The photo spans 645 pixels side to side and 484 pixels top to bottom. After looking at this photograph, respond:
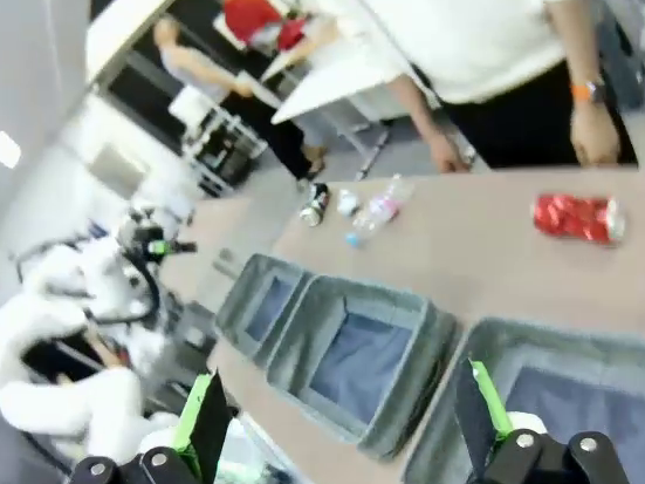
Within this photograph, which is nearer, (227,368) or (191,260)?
(227,368)

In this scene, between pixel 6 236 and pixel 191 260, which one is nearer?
pixel 191 260

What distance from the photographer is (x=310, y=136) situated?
4.418 meters

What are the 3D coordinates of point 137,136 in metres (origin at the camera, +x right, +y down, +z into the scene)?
(-2.869, -1.674, 6.121)

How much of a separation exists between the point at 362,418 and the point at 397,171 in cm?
233.1

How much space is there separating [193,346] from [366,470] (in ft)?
5.274

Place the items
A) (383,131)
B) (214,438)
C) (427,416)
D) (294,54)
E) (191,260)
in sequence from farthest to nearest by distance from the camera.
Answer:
(383,131) > (294,54) > (191,260) > (427,416) > (214,438)

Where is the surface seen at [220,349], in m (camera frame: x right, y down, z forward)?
(-0.273, 0.287, 1.100)

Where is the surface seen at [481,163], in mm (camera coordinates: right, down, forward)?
(861, -432, 2187)

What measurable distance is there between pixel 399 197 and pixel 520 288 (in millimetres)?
363

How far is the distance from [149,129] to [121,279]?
5.931 meters

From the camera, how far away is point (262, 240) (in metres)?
2.117

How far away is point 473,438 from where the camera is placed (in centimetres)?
11.4

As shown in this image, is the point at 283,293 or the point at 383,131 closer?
the point at 283,293

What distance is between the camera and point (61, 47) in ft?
11.137

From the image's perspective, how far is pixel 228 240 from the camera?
6.555ft

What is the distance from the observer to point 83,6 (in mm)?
3163

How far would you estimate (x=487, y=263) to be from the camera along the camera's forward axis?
59.8 centimetres

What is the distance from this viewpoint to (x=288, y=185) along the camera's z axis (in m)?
4.037

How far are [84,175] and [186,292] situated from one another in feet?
15.722

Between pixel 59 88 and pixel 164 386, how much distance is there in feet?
13.777

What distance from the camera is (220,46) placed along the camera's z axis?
237.03 inches

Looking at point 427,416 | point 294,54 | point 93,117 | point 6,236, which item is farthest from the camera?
point 93,117
